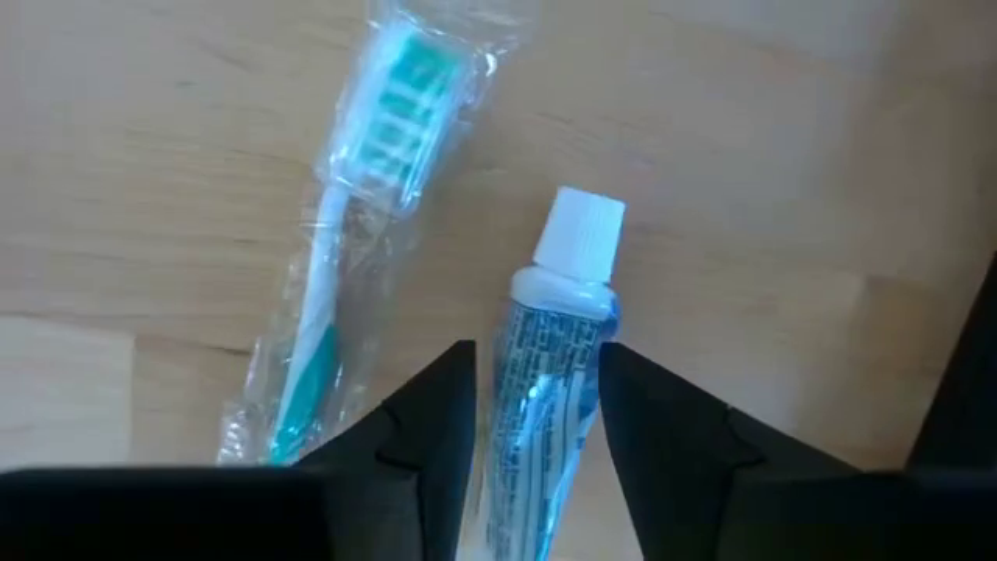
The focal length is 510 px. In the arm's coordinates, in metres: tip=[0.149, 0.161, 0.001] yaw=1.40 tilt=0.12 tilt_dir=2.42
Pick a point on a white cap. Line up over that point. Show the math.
White cap: pixel (580, 236)
Spot straight below the gripper: (545, 364)
Offset right in the picture ≈ 0.006 m
Offset up in the picture ≈ 0.027 m
Picture right, in the arm's axes = (cos(yaw), sin(yaw)) = (cos(1.40), sin(1.40)) = (0.170, 0.985)
Picture up, in the arm's axes = (-sin(yaw), cos(yaw)) = (-0.985, 0.170)
Move = offset right × picture right + offset up × picture up = 0.006 × (0.170, 0.985) + 0.027 × (-0.985, 0.170) = (-0.026, 0.011) m
Goal = tip + move = (0.149, 0.161) + (-0.026, 0.011) = (0.123, 0.172) m
Distance to move = √((-0.026)² + 0.011²) = 0.028 m
Lined up already (within 0.02 m)? 0.028 ≥ 0.02, so no
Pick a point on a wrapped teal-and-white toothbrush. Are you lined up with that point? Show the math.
Wrapped teal-and-white toothbrush: pixel (366, 195)
Spot straight below the gripper: (545, 364)
Offset right in the picture ≈ -0.039 m
Offset up in the picture ≈ 0.035 m
Picture right, in the arm's axes = (cos(yaw), sin(yaw)) = (cos(1.40), sin(1.40)) = (0.170, 0.985)
Picture up, in the arm's axes = (-sin(yaw), cos(yaw)) = (-0.985, 0.170)
Move = offset right × picture right + offset up × picture up = -0.039 × (0.170, 0.985) + 0.035 × (-0.985, 0.170) = (-0.041, -0.032) m
Goal = tip + move = (0.149, 0.161) + (-0.041, -0.032) = (0.108, 0.129) m
Distance to move = √((-0.041)² + (-0.032)²) = 0.052 m
Lined up (within 0.02 m)? 0.052 ≥ 0.02, so no
